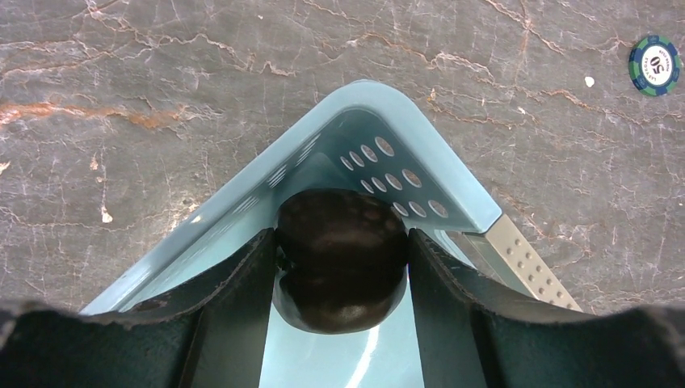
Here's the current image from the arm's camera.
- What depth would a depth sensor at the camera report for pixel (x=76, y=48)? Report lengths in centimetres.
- 15.8 centimeters
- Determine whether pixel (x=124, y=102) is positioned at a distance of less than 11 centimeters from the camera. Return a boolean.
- False
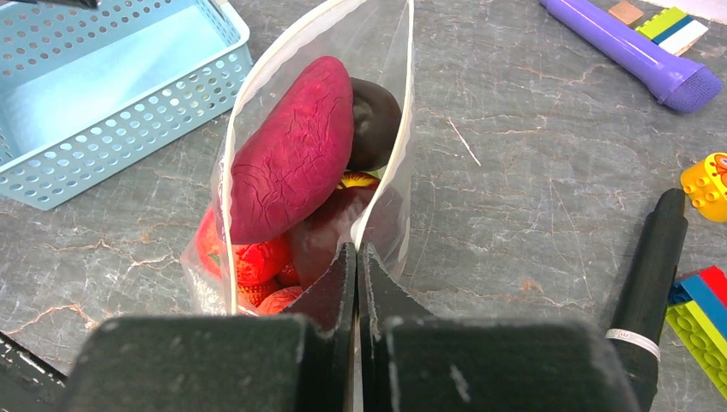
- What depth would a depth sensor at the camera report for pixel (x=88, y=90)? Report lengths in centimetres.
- 45.4 centimeters
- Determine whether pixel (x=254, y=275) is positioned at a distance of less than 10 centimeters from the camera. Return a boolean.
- False
